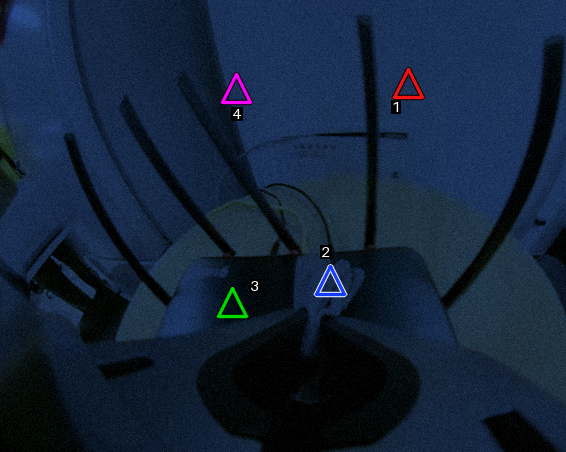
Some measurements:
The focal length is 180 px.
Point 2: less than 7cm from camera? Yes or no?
no
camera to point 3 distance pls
15.8cm.
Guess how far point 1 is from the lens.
Roughly 23.6cm.
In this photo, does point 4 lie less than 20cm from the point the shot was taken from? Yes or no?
no
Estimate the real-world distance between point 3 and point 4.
Around 45.0cm.
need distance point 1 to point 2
Estimated: 39.4cm.
